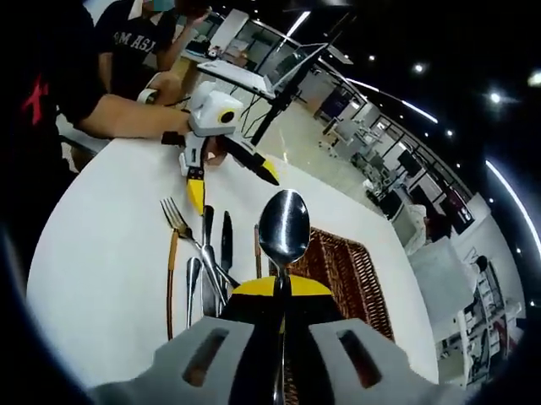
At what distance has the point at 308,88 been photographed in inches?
164.04

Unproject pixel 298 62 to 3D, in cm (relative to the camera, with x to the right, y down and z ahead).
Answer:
(5.9, -41.8, 41.1)

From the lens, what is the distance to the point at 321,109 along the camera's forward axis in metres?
4.426

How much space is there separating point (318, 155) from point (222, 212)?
2965 millimetres

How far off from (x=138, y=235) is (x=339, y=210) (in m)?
0.535

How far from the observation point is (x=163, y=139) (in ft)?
0.745

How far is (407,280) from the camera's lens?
1.797 feet

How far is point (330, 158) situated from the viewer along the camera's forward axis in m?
3.360

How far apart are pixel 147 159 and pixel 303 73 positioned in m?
0.567

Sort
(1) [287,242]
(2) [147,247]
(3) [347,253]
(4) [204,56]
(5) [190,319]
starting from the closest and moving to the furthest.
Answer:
(1) [287,242], (5) [190,319], (2) [147,247], (3) [347,253], (4) [204,56]

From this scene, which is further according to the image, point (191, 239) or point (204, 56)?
point (204, 56)

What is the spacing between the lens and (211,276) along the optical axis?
0.702ft

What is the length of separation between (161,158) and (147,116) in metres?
0.091

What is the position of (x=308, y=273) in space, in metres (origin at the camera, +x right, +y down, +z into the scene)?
(0.053, 0.130, 0.305)

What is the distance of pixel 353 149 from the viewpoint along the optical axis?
3.655 m

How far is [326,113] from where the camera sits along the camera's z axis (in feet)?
14.613

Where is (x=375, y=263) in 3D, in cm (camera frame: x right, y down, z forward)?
(30.1, 19.2, 47.7)

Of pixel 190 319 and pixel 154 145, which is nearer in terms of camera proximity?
pixel 190 319

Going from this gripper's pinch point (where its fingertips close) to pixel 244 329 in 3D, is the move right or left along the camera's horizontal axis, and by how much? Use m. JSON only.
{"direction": "left", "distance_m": 0.027}

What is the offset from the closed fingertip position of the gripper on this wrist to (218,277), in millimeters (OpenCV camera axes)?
(-93, 47, 91)

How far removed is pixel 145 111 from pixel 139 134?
5.2 centimetres

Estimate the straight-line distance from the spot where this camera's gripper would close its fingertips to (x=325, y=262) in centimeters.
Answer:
18.4

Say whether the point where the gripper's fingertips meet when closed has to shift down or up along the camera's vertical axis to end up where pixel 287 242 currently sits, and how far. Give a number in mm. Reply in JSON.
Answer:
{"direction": "up", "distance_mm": 28}

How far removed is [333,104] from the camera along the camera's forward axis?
168.90 inches

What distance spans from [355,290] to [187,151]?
383 millimetres

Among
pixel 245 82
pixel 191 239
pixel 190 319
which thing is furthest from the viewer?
pixel 245 82

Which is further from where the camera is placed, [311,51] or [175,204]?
[311,51]
